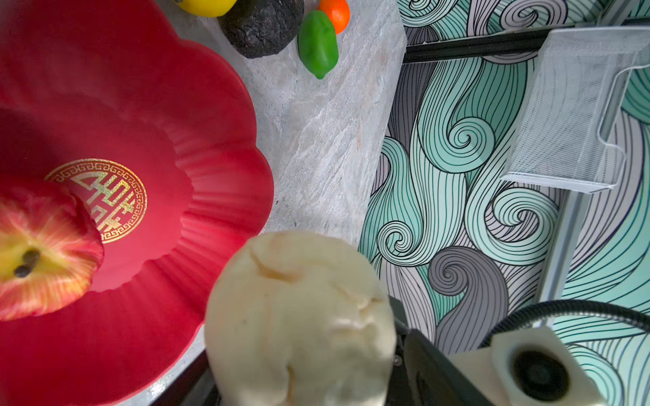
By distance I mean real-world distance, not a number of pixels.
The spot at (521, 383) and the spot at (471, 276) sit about 20.9 inches from each other.
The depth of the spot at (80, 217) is 4.8 inches.
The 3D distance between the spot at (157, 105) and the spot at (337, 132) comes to 11.6 inches.
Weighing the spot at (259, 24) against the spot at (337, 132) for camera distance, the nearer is the spot at (259, 24).
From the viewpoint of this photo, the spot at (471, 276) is 22.0 inches away.
